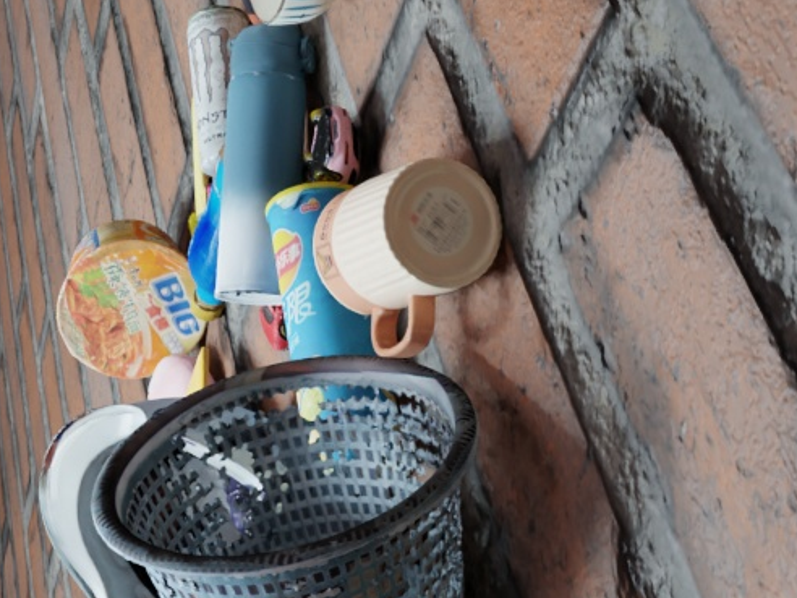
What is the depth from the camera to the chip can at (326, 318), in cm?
103.6
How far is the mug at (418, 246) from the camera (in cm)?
90.0
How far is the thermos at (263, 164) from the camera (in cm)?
116.3
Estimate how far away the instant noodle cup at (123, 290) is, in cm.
152.2
